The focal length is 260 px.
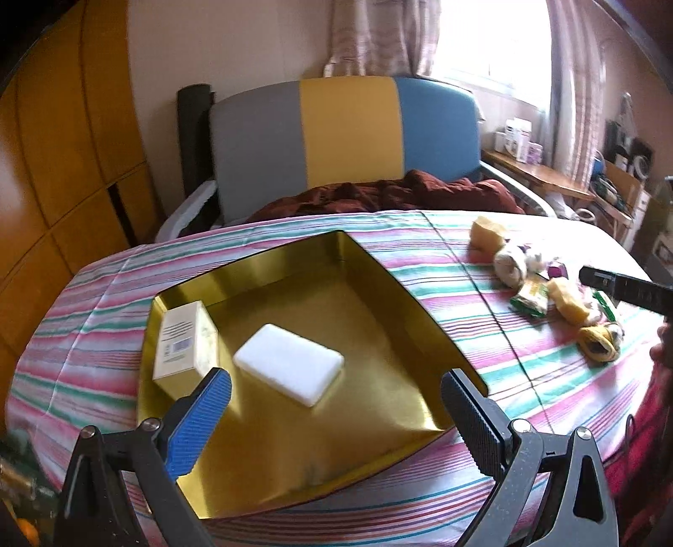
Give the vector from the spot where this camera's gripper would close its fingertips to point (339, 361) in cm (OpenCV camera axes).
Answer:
(0.4, 2.7, 10.3)

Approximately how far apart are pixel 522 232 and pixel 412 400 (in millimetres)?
473

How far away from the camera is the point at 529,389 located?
20.0 centimetres

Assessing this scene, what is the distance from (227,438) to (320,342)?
0.141m

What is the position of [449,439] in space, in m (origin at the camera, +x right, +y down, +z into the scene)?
(0.098, 0.124, 0.180)

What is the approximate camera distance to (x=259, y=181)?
918 millimetres

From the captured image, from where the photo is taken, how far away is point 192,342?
21.8 centimetres

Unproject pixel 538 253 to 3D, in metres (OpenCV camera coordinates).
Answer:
(0.320, -0.066, 0.310)

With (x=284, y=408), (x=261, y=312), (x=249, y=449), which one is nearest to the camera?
(x=249, y=449)

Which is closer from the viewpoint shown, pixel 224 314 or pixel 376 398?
pixel 376 398

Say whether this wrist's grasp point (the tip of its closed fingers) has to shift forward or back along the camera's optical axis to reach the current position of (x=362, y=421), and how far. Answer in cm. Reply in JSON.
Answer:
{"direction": "forward", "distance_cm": 7.6}

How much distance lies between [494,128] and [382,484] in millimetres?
1673

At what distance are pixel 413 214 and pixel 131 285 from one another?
0.593m

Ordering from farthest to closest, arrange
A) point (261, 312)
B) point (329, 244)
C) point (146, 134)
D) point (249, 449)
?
point (146, 134) > point (329, 244) > point (261, 312) > point (249, 449)

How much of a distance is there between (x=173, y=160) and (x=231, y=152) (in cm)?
50.6

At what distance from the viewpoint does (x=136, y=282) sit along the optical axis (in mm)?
402

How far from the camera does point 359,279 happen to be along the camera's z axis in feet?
1.121

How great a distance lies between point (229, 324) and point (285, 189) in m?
0.781

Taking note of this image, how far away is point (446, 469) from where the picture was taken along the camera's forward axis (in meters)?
0.163

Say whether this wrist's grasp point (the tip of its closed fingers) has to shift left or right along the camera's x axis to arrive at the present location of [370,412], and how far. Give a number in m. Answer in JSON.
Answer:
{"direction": "right", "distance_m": 0.032}

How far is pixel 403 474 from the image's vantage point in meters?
0.165

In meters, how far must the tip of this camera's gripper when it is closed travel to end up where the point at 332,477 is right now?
0.120

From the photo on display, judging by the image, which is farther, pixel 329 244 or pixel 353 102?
pixel 353 102

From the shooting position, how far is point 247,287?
1.120ft

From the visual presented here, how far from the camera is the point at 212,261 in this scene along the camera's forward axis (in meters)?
0.418

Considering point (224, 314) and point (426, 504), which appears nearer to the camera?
point (426, 504)

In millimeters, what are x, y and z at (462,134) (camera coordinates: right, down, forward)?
(541, -677, 839)
